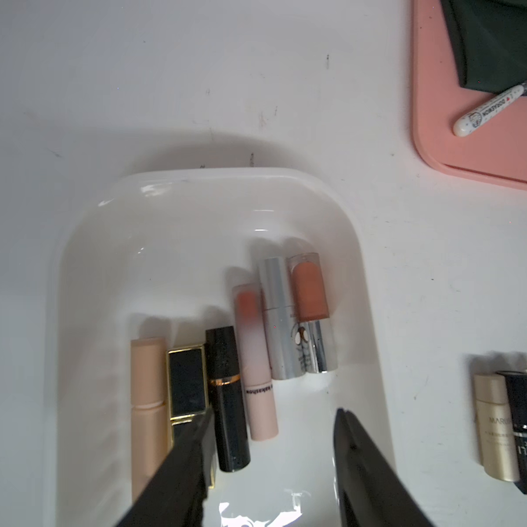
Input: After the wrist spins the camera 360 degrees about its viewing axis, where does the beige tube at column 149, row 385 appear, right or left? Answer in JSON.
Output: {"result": "left"}
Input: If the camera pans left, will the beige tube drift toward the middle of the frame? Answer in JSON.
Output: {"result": "yes"}
